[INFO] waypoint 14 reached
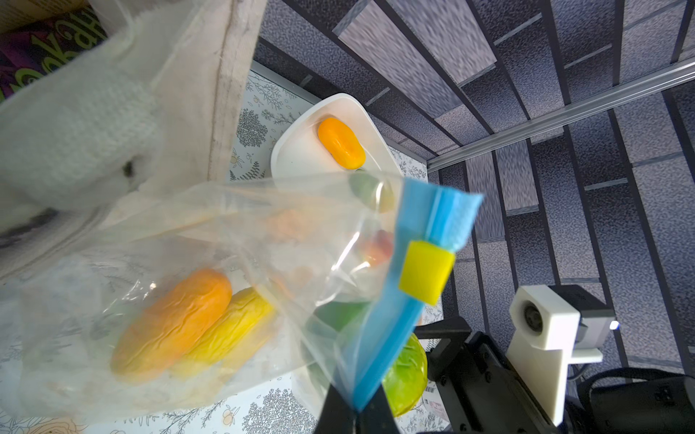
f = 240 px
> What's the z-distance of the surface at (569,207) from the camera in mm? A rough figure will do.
619
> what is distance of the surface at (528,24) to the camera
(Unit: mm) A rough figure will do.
420
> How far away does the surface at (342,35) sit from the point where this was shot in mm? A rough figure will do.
419
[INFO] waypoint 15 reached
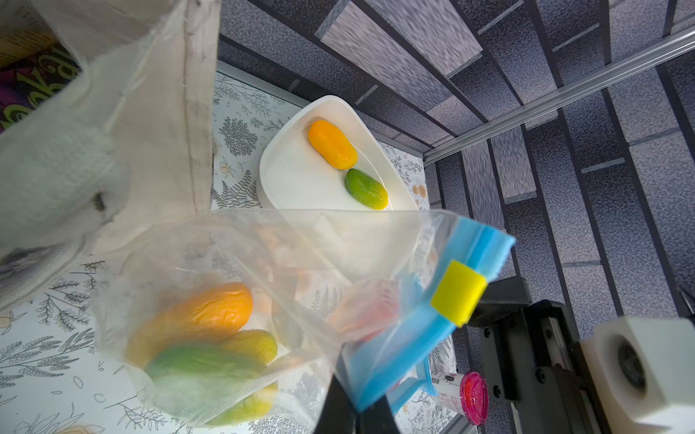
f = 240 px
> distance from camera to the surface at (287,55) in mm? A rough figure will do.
445
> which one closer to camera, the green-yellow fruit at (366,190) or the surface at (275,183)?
surface at (275,183)
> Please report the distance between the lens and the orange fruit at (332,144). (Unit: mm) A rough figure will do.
480
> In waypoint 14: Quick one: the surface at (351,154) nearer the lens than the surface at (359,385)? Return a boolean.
False
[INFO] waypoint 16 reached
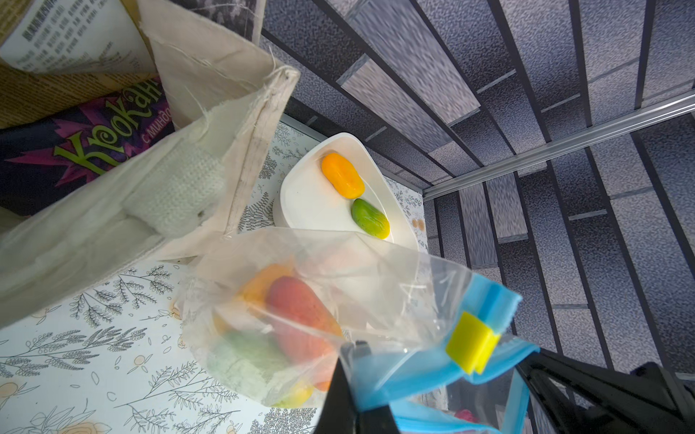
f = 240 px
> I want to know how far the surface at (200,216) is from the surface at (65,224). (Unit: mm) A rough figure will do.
54
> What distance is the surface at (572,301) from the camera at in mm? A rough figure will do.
609
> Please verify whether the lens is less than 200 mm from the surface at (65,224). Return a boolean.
True
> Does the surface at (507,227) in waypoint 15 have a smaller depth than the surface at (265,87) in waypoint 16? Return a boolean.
False
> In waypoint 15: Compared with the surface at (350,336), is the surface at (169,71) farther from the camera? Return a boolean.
True
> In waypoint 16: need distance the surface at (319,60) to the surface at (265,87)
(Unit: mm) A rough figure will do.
358
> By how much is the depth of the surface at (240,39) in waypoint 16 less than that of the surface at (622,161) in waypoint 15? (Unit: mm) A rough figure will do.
419
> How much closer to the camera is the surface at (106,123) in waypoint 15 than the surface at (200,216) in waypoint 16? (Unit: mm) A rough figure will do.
33
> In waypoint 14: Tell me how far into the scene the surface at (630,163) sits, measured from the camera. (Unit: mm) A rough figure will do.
554
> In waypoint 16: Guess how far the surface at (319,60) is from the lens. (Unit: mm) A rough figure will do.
434
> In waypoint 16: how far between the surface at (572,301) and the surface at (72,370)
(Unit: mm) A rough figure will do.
912
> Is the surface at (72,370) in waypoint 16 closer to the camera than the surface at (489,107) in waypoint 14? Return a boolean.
True
